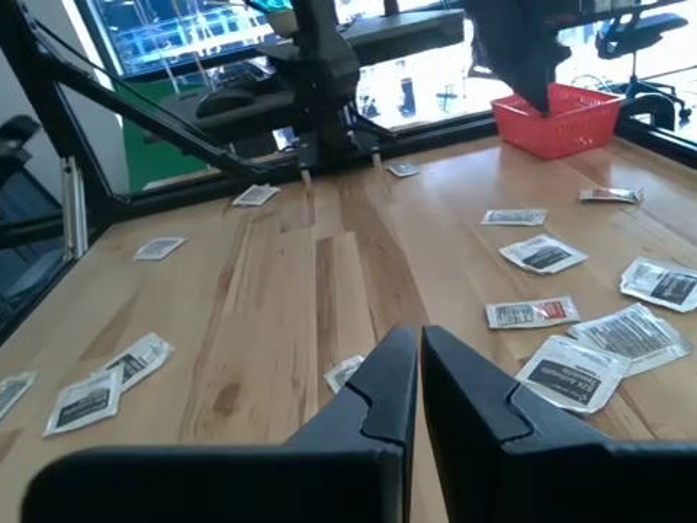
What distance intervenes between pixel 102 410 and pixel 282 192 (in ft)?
1.309

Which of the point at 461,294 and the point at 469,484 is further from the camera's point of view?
the point at 461,294

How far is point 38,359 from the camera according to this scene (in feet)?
1.426

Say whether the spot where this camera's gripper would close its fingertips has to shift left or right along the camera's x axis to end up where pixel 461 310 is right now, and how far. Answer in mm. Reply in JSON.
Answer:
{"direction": "right", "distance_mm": 69}

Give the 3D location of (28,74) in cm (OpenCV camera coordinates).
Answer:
(-40.5, -23.7, 62.1)

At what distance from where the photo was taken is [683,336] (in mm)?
280

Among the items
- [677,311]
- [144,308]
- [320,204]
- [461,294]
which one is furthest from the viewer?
[320,204]

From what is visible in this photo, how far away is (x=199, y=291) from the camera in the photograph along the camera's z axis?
1.573 feet

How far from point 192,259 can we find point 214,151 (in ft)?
0.723

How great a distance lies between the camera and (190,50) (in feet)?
11.100

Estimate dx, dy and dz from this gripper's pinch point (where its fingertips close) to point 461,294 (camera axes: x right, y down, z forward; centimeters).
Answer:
(7.4, 0.8, 26.7)

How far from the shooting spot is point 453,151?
26.71 inches

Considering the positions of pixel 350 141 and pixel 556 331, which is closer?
pixel 556 331

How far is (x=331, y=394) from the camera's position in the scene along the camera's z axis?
31.2 centimetres

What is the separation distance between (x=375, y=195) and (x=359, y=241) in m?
0.124

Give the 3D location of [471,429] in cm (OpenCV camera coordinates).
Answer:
(1.8, 2.4, 6.6)

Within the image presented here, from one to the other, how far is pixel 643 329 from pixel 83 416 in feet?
1.291

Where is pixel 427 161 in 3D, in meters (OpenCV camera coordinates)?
(0.114, -0.142, 0.666)

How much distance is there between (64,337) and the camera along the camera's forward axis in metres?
0.458

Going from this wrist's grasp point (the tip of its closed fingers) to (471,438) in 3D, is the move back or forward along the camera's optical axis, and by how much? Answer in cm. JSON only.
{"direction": "back", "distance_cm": 4.2}

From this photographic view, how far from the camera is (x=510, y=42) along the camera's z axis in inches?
18.98

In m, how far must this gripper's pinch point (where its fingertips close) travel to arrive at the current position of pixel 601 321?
0.253

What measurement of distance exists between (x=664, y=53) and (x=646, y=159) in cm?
365.6

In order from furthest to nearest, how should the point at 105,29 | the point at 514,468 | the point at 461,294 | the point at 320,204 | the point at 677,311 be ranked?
the point at 105,29
the point at 320,204
the point at 461,294
the point at 677,311
the point at 514,468

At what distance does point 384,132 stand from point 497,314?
17.96 inches

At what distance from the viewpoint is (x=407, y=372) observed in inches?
3.10
